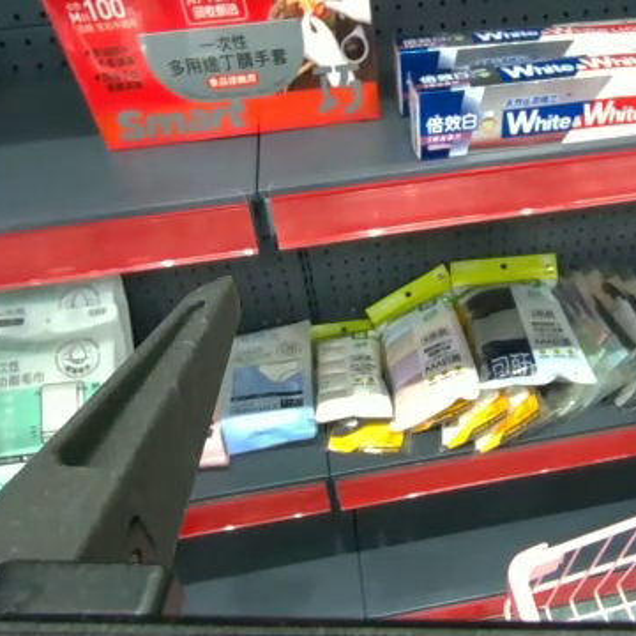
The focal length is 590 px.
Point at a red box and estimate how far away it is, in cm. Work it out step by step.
Pixel: (196, 69)
Edge pixels: (75, 75), (375, 75)
Size in the image = 375 - 75 = 300 px
Real size ≈ 23.6 cm
Distance from the camera = focal length * real size / size in the image = 590 * 23.6 / 300 = 46.4 cm
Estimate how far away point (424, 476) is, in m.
0.737
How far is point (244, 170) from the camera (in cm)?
47.0
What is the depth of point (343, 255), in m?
0.831
